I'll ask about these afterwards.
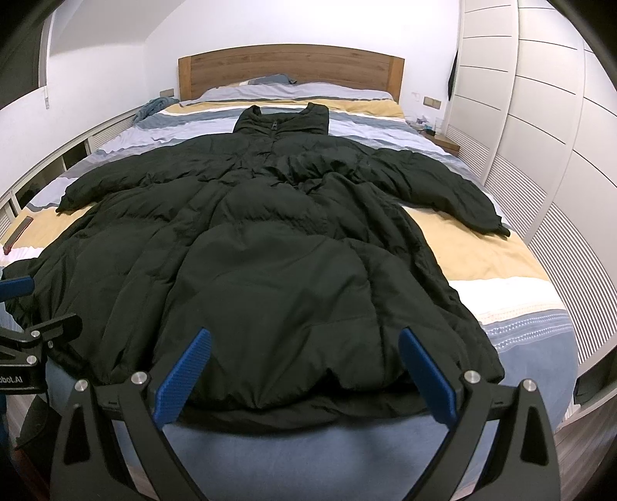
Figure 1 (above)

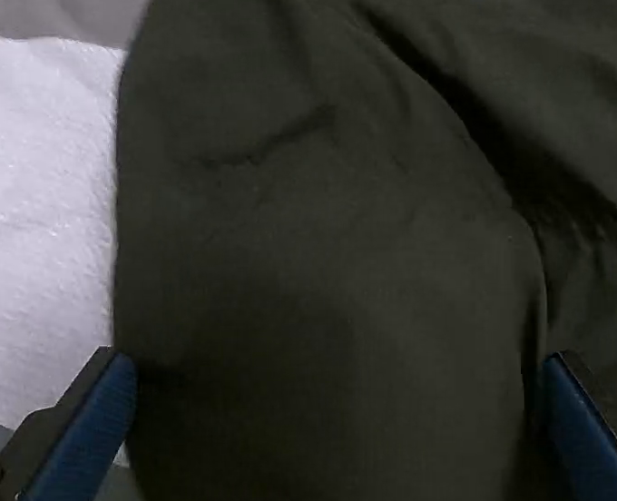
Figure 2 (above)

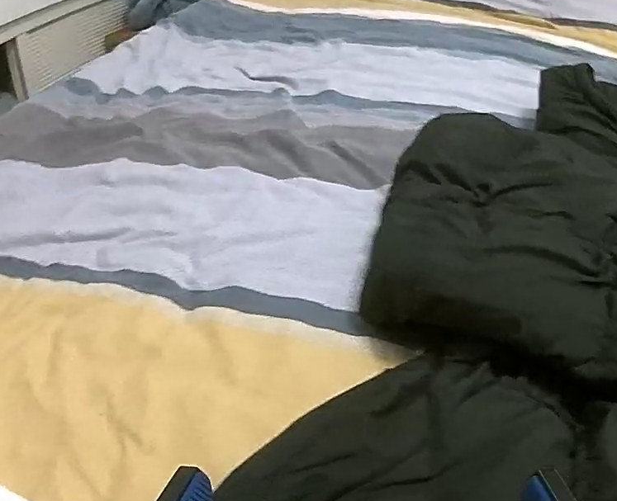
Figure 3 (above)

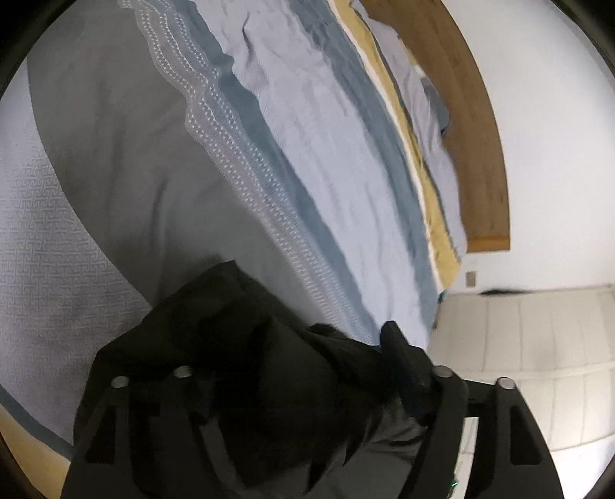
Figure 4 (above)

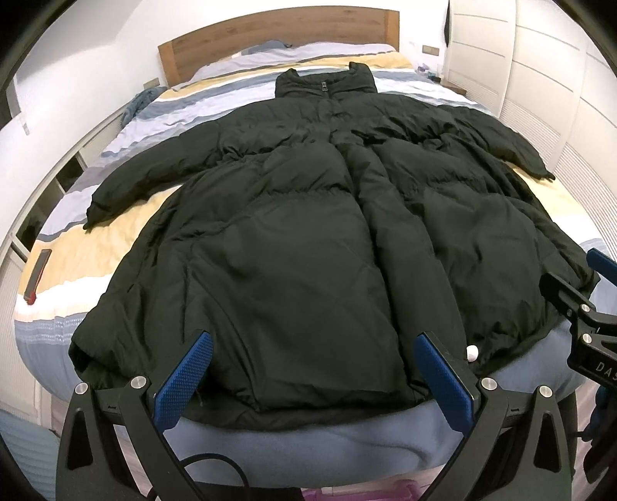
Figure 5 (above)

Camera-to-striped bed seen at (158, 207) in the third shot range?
I'd say 46.1 centimeters.
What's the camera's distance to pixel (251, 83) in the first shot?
Roughly 136.4 centimeters.
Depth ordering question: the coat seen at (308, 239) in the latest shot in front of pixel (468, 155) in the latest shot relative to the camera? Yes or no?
Yes.
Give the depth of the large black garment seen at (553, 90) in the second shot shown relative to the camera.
Its depth is about 13.3 centimeters.
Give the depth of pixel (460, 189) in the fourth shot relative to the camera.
Somewhere near 117.4 centimeters.
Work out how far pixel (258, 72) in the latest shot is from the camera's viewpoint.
Approximately 102.4 centimeters.
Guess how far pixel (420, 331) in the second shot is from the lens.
11.6 centimeters, roughly.
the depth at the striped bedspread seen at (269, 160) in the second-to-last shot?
26.5 centimeters from the camera.
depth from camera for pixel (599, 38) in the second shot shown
Maybe 13.3 centimeters.
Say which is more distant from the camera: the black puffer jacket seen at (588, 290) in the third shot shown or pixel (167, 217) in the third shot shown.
I think pixel (167, 217) in the third shot shown.
